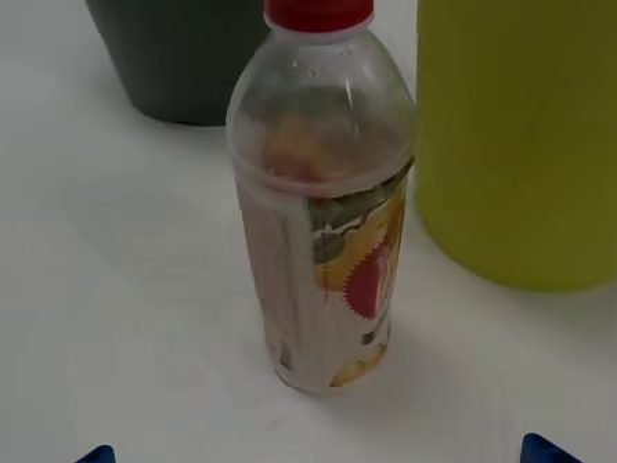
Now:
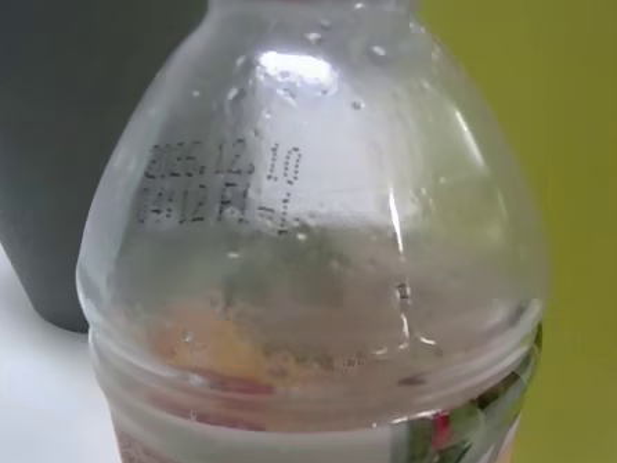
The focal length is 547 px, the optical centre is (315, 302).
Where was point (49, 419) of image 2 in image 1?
[149, 184]
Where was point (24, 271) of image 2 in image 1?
[125, 71]
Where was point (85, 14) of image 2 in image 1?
out of view
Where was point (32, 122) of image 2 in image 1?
out of view
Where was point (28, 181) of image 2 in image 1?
out of view
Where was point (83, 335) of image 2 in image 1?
[169, 125]
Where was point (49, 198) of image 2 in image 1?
[145, 12]
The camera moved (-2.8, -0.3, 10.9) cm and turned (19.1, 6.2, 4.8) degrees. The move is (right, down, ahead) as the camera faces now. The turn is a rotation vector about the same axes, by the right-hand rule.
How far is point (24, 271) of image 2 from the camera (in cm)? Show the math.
Match in image 1: (125, 71)
Lens distortion: small
Corrected for the turn = (125, 71) rotated by (-19.1, -6.2, -4.8) degrees = (62, 278)
Parallax in x = 62 - 24 = 38 px
Pixels from centre = 62 - 315 = -253 px
Depth = (focal length · move right - pixels from centre · move ahead) / parallax = (547 · (-2.8) - (-253) · 10.9) / 38 = (-1531.6 - (-2757.7)) / 38 = 1226.1 / 38 = 32.3 cm
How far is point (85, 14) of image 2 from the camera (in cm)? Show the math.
Match in image 1: out of view, so can't triangulate
Depth ≈ 22.5 cm
